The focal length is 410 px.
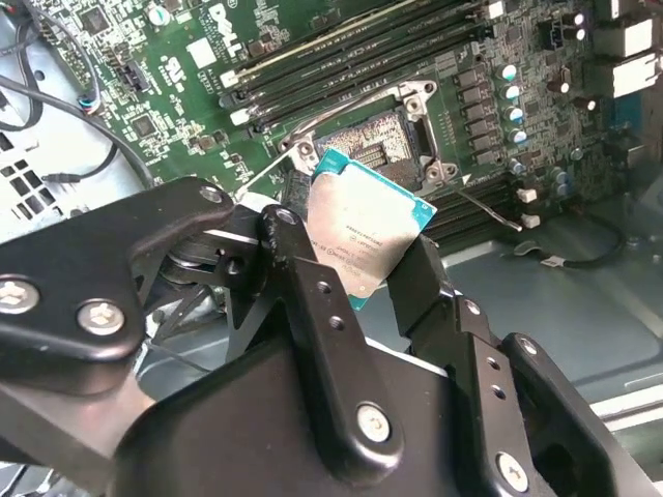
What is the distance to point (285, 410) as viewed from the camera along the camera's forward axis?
0.066 m

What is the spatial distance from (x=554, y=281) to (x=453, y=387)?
7.76 inches

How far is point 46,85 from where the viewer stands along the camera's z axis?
24.9 cm

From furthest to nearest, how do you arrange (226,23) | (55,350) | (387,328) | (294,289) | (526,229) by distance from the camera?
(526,229), (387,328), (226,23), (294,289), (55,350)

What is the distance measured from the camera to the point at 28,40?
0.219 m

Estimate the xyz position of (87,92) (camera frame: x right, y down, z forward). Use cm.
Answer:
(-14.4, -9.1, 24.1)

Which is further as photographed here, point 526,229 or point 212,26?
point 526,229

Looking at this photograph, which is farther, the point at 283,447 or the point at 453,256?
the point at 453,256

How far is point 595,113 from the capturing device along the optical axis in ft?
0.854

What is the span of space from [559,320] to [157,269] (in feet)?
0.711

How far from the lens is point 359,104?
0.811 feet

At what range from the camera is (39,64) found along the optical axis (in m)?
0.243

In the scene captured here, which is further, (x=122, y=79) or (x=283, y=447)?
(x=122, y=79)

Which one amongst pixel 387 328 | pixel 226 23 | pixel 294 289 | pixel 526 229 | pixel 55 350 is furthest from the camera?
pixel 526 229

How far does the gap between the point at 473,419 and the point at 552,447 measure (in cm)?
3.6

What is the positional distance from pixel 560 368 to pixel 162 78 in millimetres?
269

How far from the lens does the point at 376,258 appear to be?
0.494 ft

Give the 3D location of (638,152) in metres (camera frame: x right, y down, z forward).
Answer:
(0.190, -0.057, 0.249)

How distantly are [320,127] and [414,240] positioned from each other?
0.134 metres

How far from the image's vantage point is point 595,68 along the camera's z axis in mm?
236

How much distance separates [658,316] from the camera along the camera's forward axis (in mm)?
204

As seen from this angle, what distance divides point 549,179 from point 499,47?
0.098m

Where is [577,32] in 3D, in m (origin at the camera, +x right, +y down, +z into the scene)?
(0.138, -0.119, 0.226)
